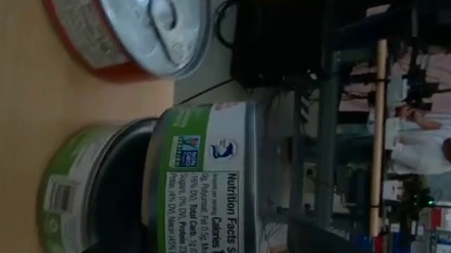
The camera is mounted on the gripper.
Which side of the frame should the barcode be slid toward to align with the gripper?
(A) right
(B) left
A
How do I get the red-sided tin located at (135,30) to the location of the barcode located at (62,191)? Answer in camera directions: left/right, up/down, forward/back.
(A) 2.8 centimetres to the left, 6.6 centimetres down, 0.4 centimetres back
(B) 2.8 centimetres to the right, 6.6 centimetres up, 0.4 centimetres back
(C) 2.8 centimetres to the left, 6.6 centimetres up, 0.4 centimetres back
(D) 2.8 centimetres to the right, 6.6 centimetres down, 0.4 centimetres back
A
